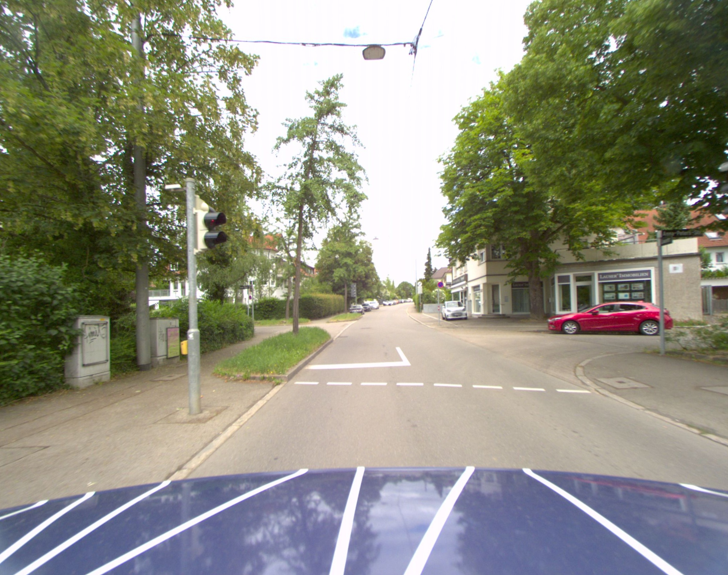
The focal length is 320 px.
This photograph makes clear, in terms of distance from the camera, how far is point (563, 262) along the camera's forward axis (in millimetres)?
19516

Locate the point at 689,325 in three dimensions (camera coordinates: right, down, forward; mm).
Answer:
(16268, 1908, 16257)

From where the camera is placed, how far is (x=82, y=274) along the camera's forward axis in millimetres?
7537

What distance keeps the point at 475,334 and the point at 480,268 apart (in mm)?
9837

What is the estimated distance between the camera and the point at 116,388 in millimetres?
7091

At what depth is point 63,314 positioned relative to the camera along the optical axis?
606cm

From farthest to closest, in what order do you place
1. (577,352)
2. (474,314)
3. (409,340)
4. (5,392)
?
1. (474,314)
2. (409,340)
3. (577,352)
4. (5,392)

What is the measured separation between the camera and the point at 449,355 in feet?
34.9

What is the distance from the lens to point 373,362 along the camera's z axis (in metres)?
9.85

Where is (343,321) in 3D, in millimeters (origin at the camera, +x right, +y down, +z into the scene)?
(-1969, 3245, 30138)

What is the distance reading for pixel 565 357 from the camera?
392 inches

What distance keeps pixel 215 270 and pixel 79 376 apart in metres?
12.9

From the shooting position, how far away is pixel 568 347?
39.7 feet

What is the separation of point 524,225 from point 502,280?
322 inches

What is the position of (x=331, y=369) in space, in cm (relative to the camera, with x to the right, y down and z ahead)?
(-89, 223, 863)

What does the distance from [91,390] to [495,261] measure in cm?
2459

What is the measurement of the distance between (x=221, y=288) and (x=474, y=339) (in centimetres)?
1472

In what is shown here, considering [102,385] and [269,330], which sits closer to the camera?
[102,385]

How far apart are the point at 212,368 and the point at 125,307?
7.62 meters

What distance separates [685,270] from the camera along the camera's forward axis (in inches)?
652

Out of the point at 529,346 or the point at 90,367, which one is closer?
the point at 90,367

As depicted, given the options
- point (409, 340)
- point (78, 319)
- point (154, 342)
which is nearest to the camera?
point (78, 319)

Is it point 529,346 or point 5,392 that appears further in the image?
point 529,346
